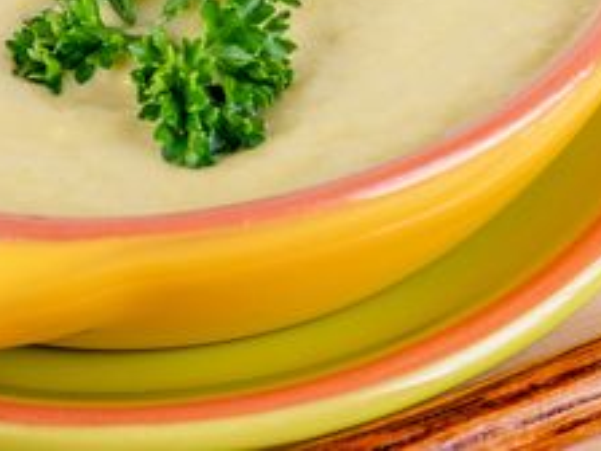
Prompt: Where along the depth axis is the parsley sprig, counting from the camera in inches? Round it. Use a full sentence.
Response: The parsley sprig sits 13 in from the camera.

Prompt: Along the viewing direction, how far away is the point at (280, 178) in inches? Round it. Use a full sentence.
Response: The point at (280, 178) sits 13 in from the camera.

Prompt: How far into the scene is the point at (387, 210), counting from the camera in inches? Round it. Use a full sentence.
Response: From the viewpoint of this photo, the point at (387, 210) is 12 in away.

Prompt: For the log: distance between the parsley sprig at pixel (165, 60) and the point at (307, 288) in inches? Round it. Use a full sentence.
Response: The Euclidean distance from the parsley sprig at pixel (165, 60) to the point at (307, 288) measures 1 in.

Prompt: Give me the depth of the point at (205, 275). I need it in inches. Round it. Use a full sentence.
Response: The point at (205, 275) is at a depth of 12 in.

